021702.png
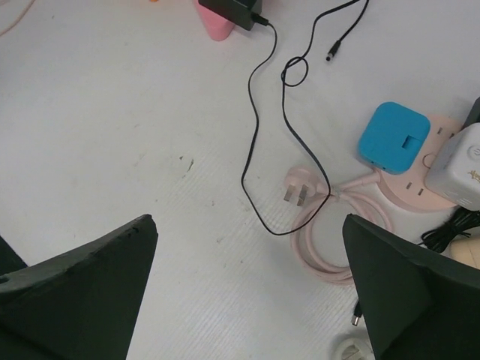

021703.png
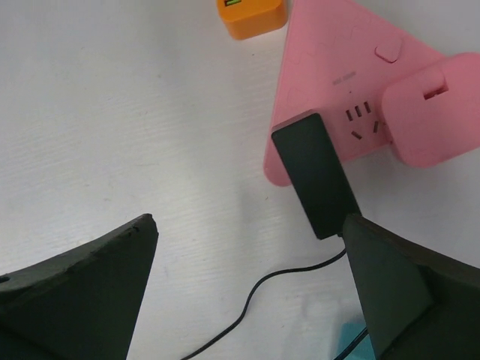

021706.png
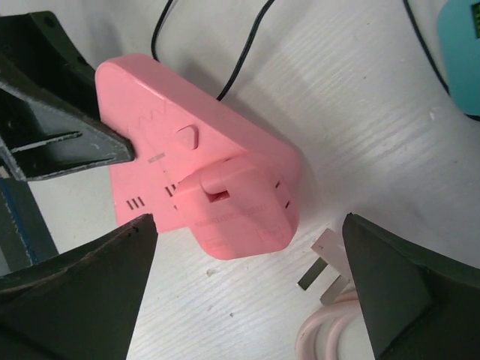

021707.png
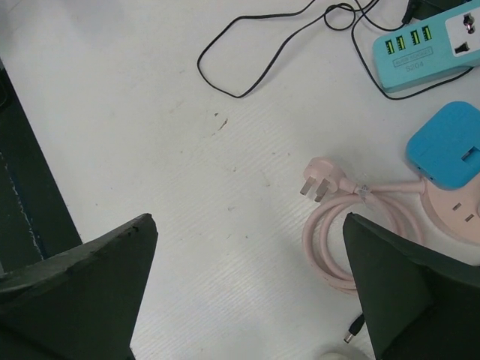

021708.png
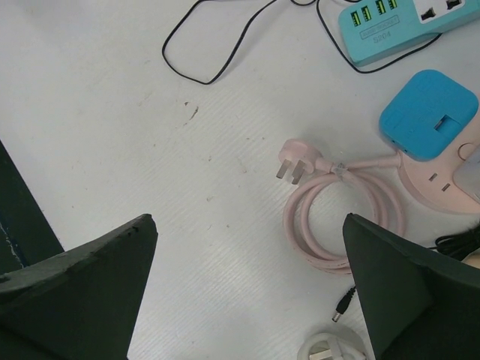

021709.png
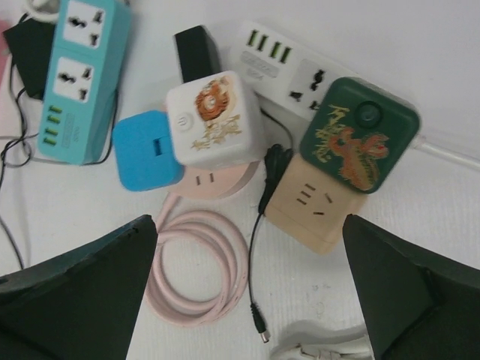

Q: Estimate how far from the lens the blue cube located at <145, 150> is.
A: The distance from the camera to the blue cube located at <145, 150> is 27.5 centimetres.
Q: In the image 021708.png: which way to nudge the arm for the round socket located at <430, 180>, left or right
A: The lateral correction needed for the round socket located at <430, 180> is to the right.
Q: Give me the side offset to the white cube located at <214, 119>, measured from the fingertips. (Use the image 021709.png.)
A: The left/right gap between the gripper fingers and the white cube located at <214, 119> measures 2.5 centimetres left.
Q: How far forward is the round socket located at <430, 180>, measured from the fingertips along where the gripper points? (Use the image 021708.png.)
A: Measured along the approach axis, the fingertips are short of the round socket located at <430, 180> by 9.1 centimetres.
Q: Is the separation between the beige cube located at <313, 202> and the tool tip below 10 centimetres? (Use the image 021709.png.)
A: Yes
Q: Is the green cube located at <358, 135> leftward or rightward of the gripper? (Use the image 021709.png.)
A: With the gripper as reference, the green cube located at <358, 135> sits to the right.
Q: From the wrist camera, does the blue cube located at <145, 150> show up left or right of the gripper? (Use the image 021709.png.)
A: With respect to the fingers, the blue cube located at <145, 150> is located on the left.
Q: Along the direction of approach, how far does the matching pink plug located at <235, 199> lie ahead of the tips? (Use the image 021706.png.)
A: Along the gripper's pointing direction, the matching pink plug located at <235, 199> lies ahead of the fingertips by 2.2 centimetres.
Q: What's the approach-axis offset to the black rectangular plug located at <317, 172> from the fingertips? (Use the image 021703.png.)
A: The approach depth from the fingertips to the black rectangular plug located at <317, 172> is about 3.9 centimetres.
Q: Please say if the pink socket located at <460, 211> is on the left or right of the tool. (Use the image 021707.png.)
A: With the gripper as reference, the pink socket located at <460, 211> sits to the right.
